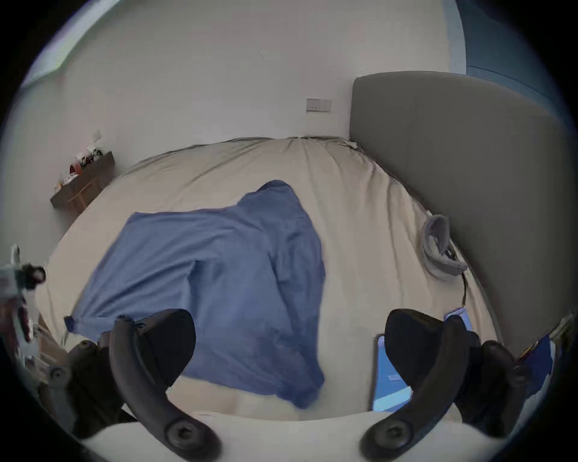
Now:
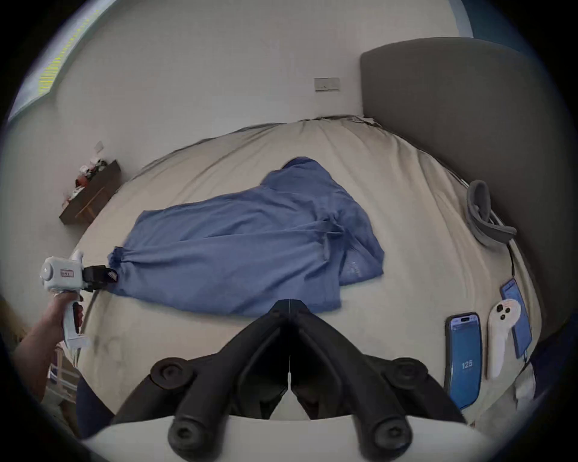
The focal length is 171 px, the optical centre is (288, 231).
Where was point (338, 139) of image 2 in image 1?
[317, 163]
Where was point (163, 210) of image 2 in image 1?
[152, 215]
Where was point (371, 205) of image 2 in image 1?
[327, 232]
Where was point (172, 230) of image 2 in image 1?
[159, 235]
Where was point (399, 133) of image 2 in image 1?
[378, 161]
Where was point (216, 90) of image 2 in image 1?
[213, 99]
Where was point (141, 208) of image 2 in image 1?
[132, 208]
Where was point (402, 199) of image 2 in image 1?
[358, 228]
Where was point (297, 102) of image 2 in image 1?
[288, 120]
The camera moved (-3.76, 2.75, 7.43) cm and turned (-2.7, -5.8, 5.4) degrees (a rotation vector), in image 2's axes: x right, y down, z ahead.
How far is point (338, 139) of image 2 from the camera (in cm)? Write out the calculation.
Match in image 1: (317, 163)
Lens distortion: too large to triangulate
Estimated depth ≈ 65.6 cm
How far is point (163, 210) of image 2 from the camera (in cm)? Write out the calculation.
Match in image 1: (152, 215)
Lens distortion: too large to triangulate
Estimated depth ≈ 45.1 cm
